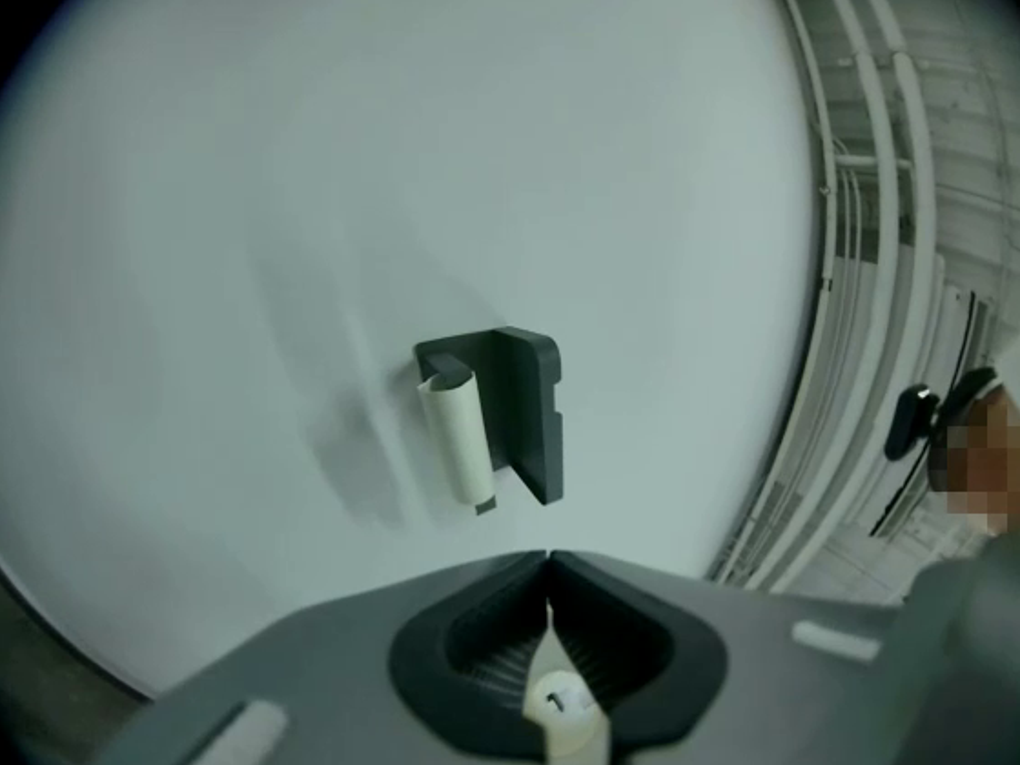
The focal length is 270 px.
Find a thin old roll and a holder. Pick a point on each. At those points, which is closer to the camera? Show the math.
Thin old roll: pixel (459, 436), depth ≈ 18.5 cm
Holder: pixel (525, 412), depth ≈ 25.0 cm
Comparison: 18.5 < 25.0
Closer: thin old roll
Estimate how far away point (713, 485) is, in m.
0.563
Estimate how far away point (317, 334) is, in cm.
18.9
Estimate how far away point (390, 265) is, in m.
0.198
